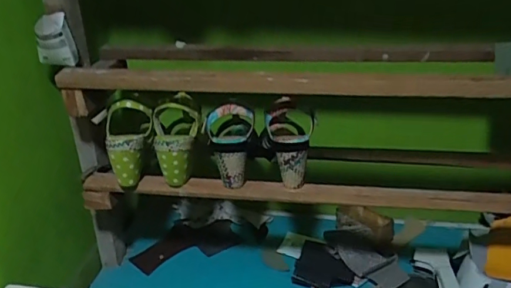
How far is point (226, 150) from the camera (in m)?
0.727
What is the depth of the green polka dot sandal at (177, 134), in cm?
76.9
